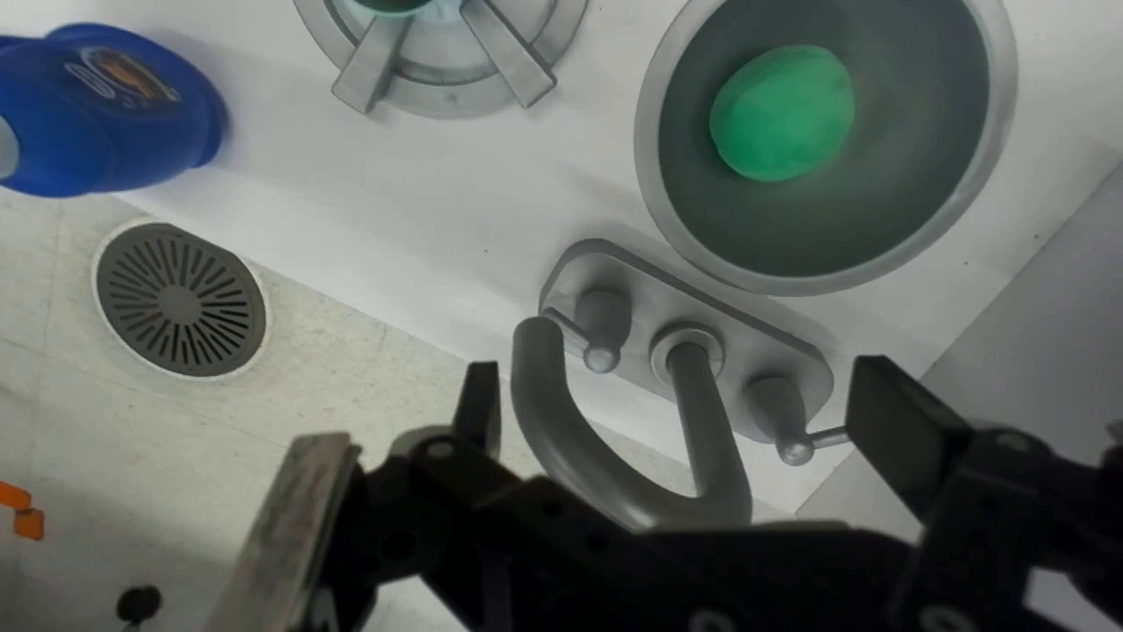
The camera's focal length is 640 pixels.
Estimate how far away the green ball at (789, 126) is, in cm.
30.5
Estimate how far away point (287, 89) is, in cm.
31.6
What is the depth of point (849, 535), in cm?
9.5
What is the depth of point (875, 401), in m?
0.150
